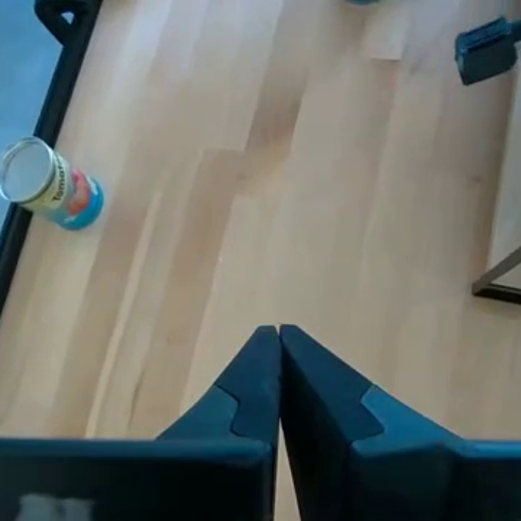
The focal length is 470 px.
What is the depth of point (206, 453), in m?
0.035
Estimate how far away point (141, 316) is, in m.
0.496
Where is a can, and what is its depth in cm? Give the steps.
Position in the image: (34, 178)
Opposite edges: (35, 214), (62, 158)
Apparent size = sqrt((62 - 35)**2 + (214 - 158)**2) = 62 px
Physical size ~ 6.4 cm
Depth = focal length * physical size / apparent size = 470 * 6.4 / 62 = 48.5 cm
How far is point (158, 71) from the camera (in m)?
0.562
